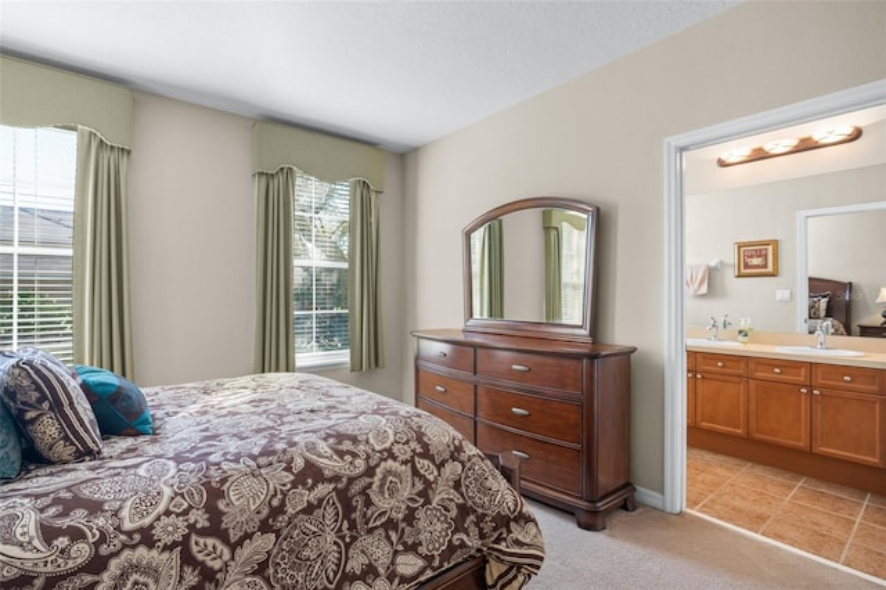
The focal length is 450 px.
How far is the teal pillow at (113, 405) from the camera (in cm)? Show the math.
Edges: (74, 367), (153, 432)
Actual size ~ 35.1 cm
Size in the image = sqrt((153 - 74)**2 + (432 - 367)**2) = 102 px
Depth = focal length * actual size / size in the image = 450 * 35.1 / 102 = 154.9 cm
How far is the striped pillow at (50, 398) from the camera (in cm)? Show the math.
Edges: (17, 350), (81, 460)
Actual size ~ 35.9 cm
Size in the image = sqrt((81 - 17)**2 + (460 - 350)**2) = 127 px
Depth = focal length * actual size / size in the image = 450 * 35.9 / 127 = 127.2 cm
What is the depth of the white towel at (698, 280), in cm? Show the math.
Edges: (697, 264), (697, 296)
Actual size ~ 30.4 cm
Size in the image = 296 - 264 = 32 px
Depth = focal length * actual size / size in the image = 450 * 30.4 / 32 = 427.5 cm
